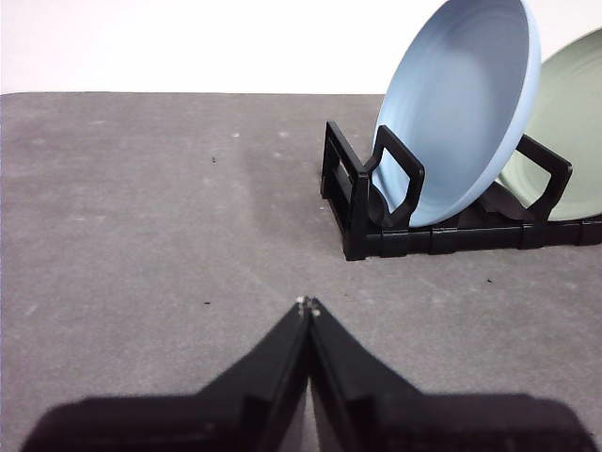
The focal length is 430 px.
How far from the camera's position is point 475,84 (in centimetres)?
35.3

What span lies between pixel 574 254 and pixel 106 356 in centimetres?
36.9

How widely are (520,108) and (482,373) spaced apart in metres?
0.165

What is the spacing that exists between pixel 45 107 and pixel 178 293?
0.493 meters

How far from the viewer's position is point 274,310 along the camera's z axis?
0.296 metres

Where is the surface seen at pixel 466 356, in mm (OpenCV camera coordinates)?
(99, 82, 270)

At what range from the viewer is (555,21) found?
0.761 meters

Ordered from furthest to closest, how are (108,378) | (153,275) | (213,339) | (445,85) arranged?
(445,85), (153,275), (213,339), (108,378)

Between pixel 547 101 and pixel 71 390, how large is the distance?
0.484m

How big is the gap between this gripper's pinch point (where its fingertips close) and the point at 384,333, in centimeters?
16.5

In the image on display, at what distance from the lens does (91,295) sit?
301mm

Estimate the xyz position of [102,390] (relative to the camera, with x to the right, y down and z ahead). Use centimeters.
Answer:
(-11.4, 9.1, 23.9)

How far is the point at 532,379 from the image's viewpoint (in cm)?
25.8

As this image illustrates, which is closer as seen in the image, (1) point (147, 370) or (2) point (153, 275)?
(1) point (147, 370)

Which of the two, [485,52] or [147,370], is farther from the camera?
[485,52]

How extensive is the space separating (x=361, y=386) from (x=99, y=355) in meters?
0.228

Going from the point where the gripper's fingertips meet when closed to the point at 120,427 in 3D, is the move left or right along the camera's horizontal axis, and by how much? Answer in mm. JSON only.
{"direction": "left", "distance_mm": 23}

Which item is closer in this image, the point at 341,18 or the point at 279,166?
the point at 279,166

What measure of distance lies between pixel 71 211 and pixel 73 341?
0.168m

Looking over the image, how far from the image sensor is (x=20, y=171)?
456 mm

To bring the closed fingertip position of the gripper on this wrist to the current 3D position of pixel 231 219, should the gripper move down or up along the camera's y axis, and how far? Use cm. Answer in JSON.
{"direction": "up", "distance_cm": 3.3}

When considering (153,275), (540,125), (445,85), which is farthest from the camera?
(540,125)

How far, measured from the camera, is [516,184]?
0.431 m

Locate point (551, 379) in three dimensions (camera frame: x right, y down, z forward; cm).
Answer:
(14.6, 9.2, 25.8)

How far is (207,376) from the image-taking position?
0.248 metres

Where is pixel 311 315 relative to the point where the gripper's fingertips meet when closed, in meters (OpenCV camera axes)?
(0.001, -0.003, -0.017)

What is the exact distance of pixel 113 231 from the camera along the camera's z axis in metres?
0.368
